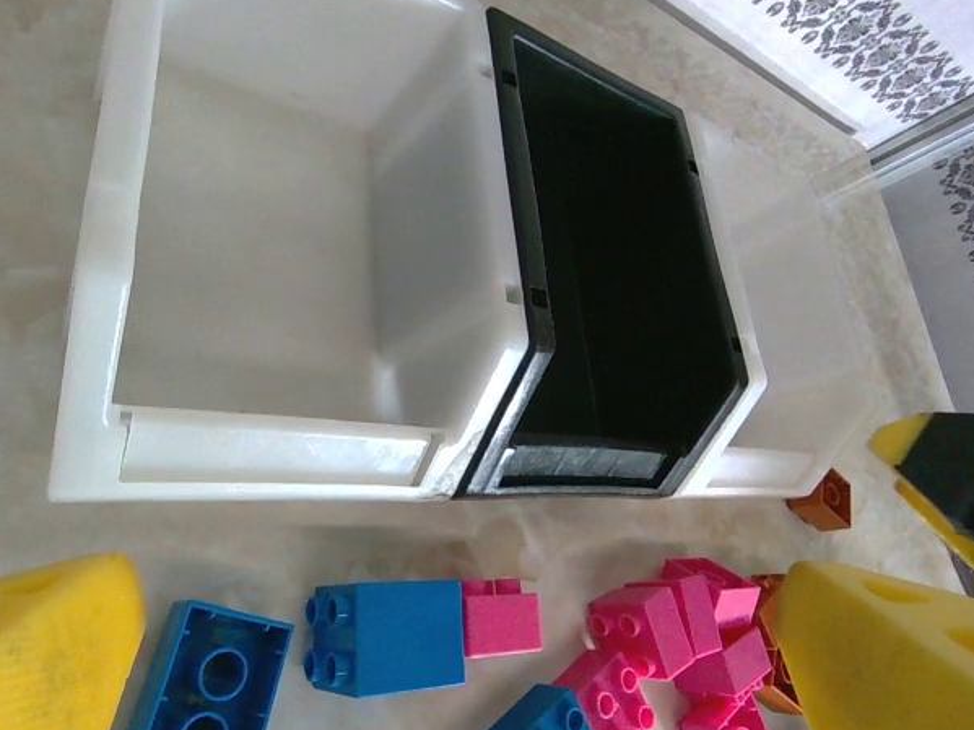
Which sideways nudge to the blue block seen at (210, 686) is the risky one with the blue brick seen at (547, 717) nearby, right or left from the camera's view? Right.
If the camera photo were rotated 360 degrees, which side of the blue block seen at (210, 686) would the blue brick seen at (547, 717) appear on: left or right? Right.
